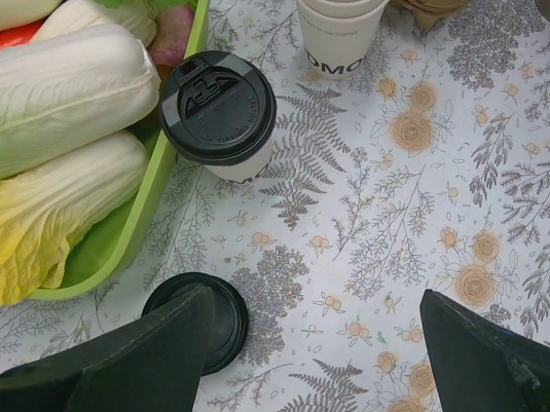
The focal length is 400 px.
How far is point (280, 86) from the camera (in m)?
0.430
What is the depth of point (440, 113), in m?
0.429
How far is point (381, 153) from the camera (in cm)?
42.2
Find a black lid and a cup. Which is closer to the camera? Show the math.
Black lid: pixel (218, 102), depth ≈ 30.4 cm
Cup: pixel (336, 41), depth ≈ 35.5 cm
Depths: 30.4 < 35.5
Closer: black lid
